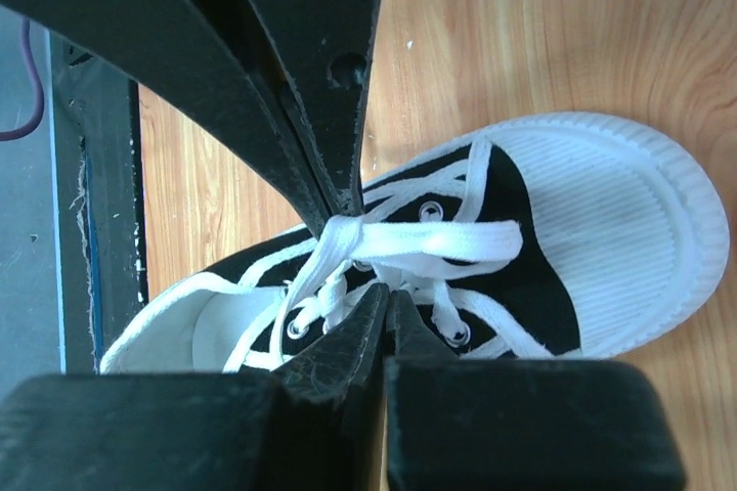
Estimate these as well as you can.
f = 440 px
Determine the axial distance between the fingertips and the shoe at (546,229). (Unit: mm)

About 10 millimeters.

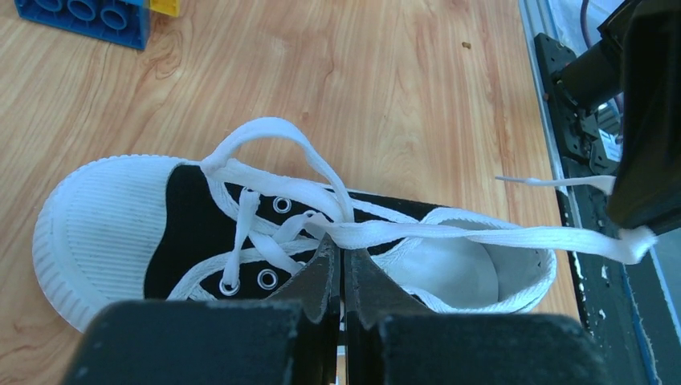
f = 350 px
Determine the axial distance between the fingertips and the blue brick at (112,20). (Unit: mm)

About 131 millimeters.

